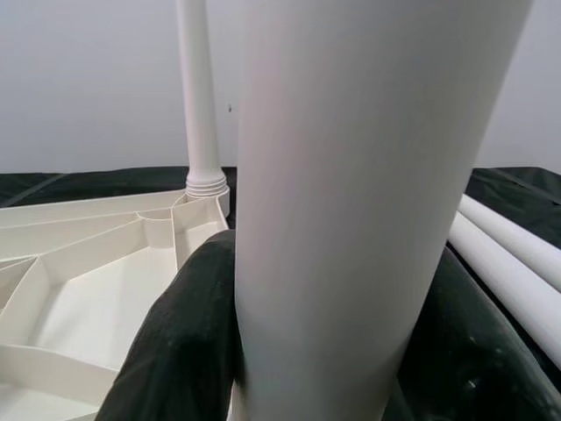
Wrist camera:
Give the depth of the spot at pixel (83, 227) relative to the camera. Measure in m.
I'd say 0.392 m.
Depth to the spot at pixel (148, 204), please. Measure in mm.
I'd estimate 422 mm.
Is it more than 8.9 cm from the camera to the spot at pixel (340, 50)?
No
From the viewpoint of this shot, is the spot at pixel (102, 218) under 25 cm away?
No
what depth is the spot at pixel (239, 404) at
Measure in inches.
Approximately 2.7 in.
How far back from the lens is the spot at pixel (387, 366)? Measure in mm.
The spot at pixel (387, 366) sits about 61 mm away.
